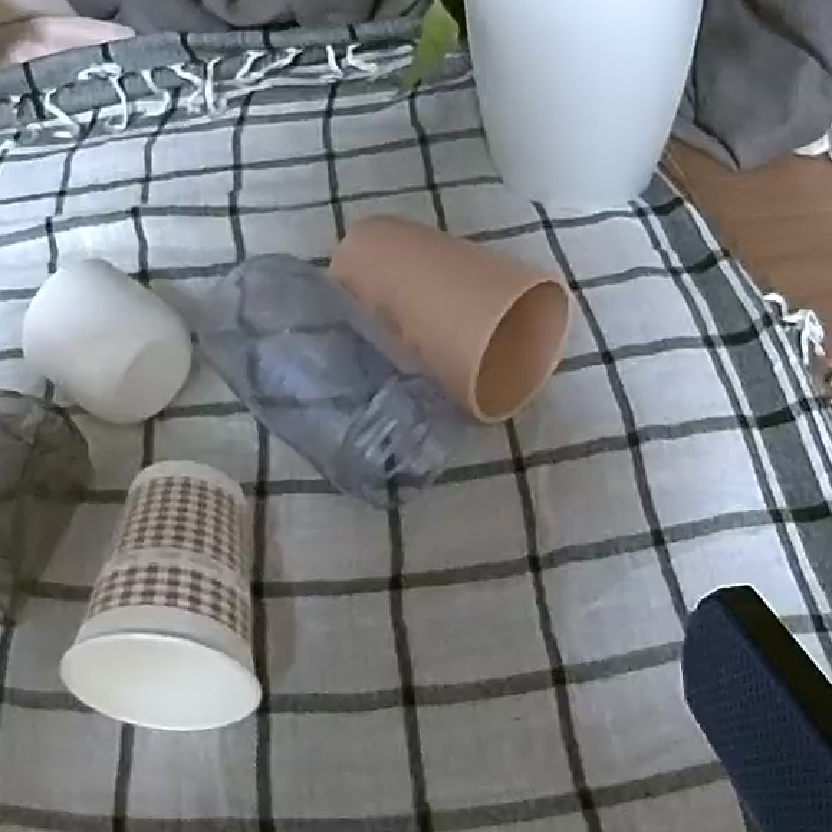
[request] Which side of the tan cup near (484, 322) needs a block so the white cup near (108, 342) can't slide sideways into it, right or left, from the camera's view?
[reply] Left
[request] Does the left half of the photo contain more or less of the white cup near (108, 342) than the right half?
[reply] More
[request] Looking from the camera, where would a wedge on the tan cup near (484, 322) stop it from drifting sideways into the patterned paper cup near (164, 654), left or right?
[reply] Left
